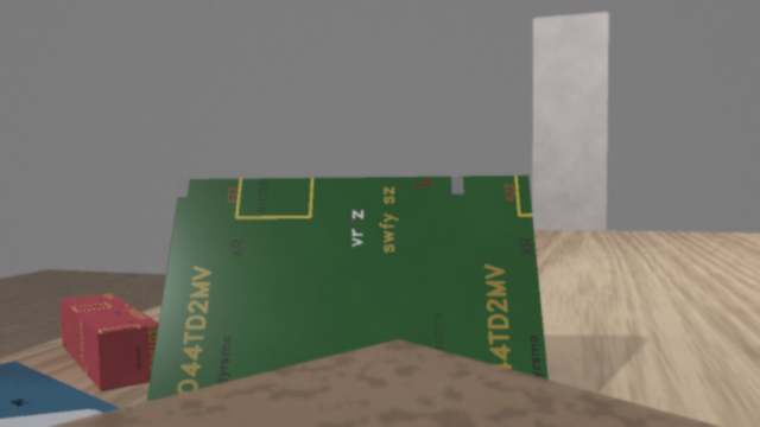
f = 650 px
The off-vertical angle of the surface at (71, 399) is 90°.
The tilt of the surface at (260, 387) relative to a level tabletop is 0°.
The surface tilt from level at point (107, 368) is 90°.
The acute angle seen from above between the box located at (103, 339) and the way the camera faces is 35°.
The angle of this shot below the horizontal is 4°.
